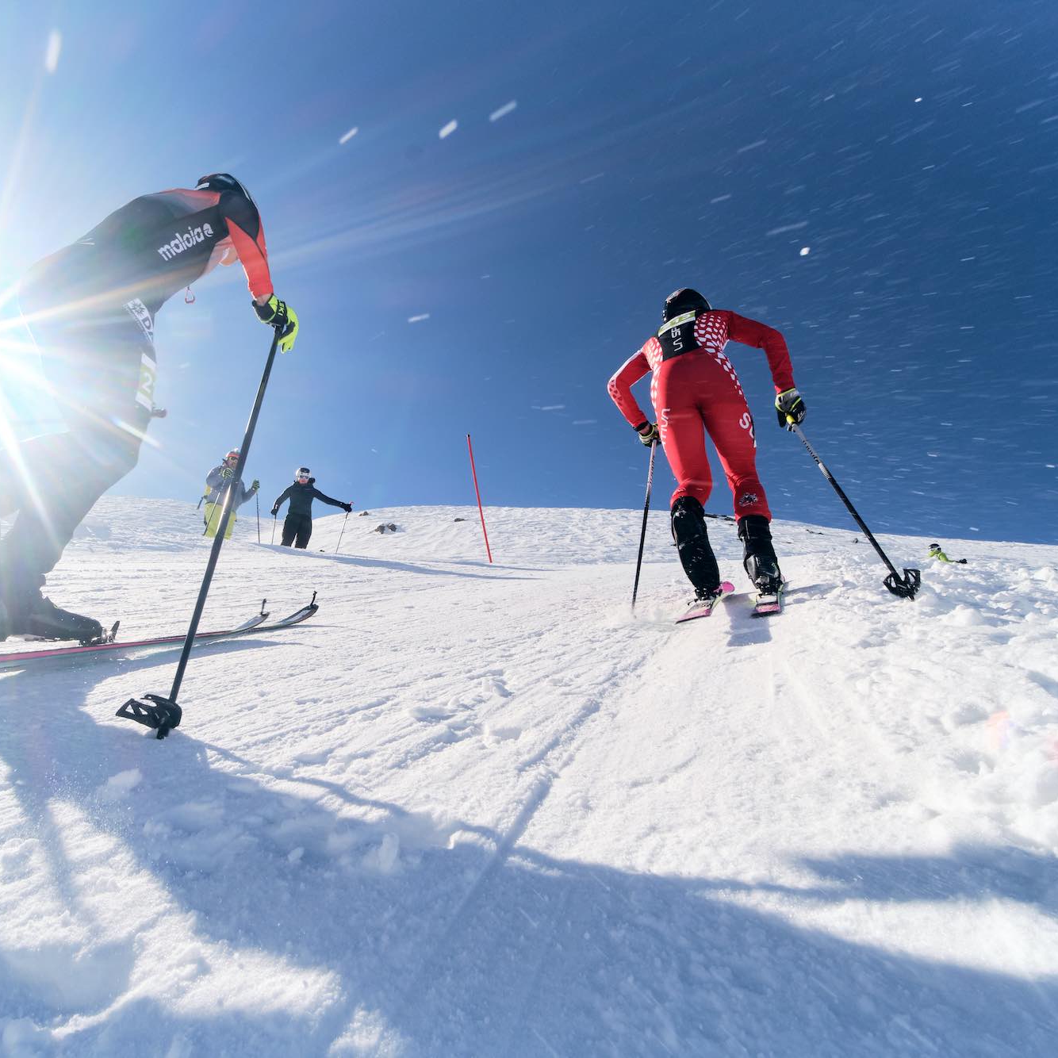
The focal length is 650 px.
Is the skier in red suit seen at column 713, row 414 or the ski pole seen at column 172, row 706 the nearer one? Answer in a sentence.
It looks like the ski pole is nearer.
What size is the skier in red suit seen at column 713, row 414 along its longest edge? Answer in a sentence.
It measures roughly 1.45 meters.
